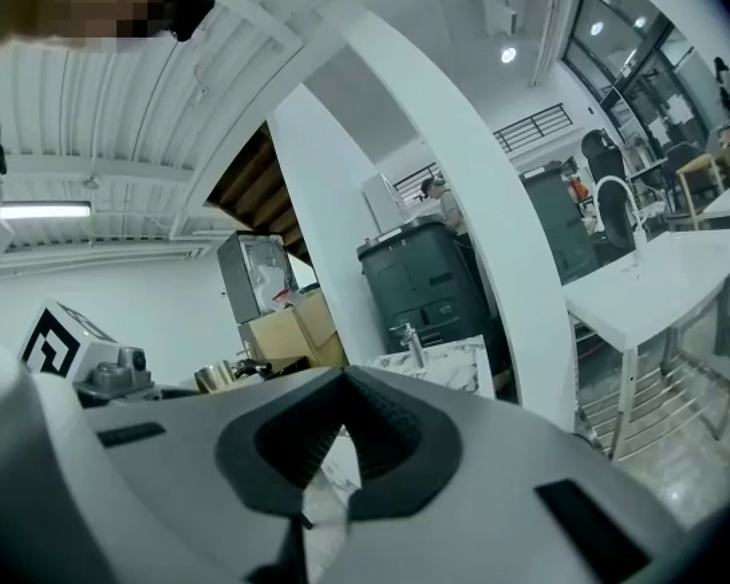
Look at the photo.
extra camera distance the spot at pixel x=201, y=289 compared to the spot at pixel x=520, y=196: 233 centimeters
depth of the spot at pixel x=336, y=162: 191 centimeters
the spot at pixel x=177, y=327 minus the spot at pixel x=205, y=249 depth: -40 centimeters
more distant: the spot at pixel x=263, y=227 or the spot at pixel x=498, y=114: the spot at pixel x=498, y=114
